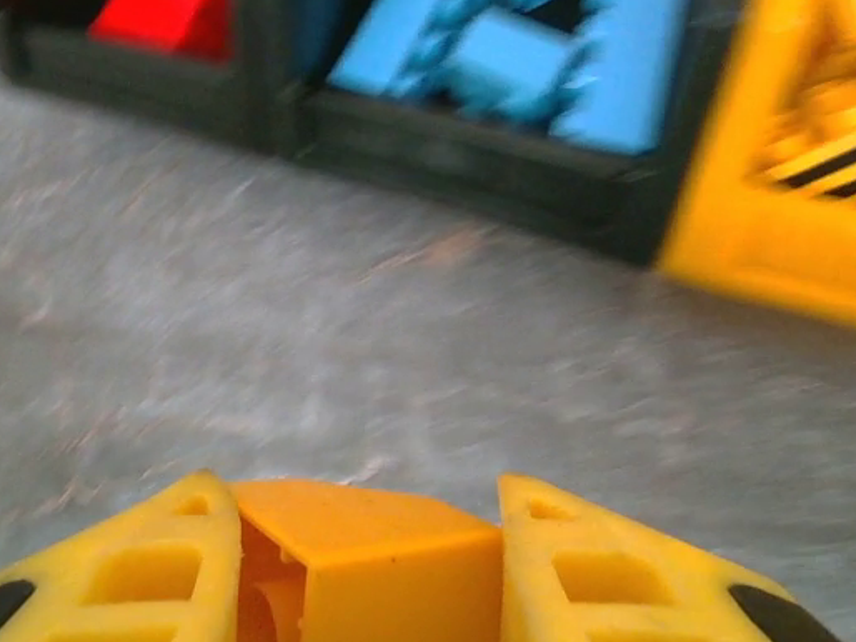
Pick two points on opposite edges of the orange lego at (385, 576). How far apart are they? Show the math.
Physical span: about 2.7 cm
Endpoints: (242, 576), (500, 576)
Span in the image = 500 - 242 = 258 px
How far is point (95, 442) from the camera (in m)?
0.223
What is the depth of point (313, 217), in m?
0.230
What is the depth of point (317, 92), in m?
0.192
